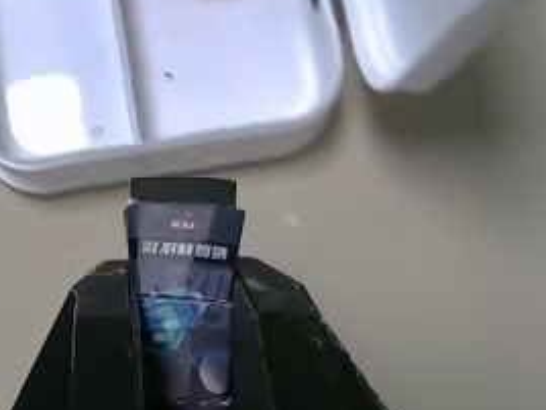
Q1. Compare pixel x=390, y=237 with pixel x=168, y=288: which one is closer to the camera?
1: pixel x=168, y=288 2: pixel x=390, y=237
A1. 1

Q2. Using depth, how far is pixel x=58, y=278 from pixel x=88, y=302?
1: 0.087 m 2: 0.045 m 3: 0.024 m 4: 0.012 m
A2. 1

Q3. Which is the closer of the two, pixel x=88, y=302 or pixel x=58, y=278?
1: pixel x=88, y=302 2: pixel x=58, y=278
A3. 1

Q4. Could you estimate how far pixel x=239, y=394 is from the camera?
1: 0.101 m 2: 0.066 m
A4. 1

Q5. How far from the camera would you say pixel x=76, y=37 is?
1: 0.404 m 2: 0.840 m 3: 0.194 m 4: 1.750 m
A5. 3

Q6. Find the depth of pixel x=221, y=105.
1: 0.194 m 2: 0.119 m
A6. 1

Q7. How far is pixel x=390, y=237 to pixel x=168, y=288?
1: 0.064 m 2: 0.097 m
A7. 2

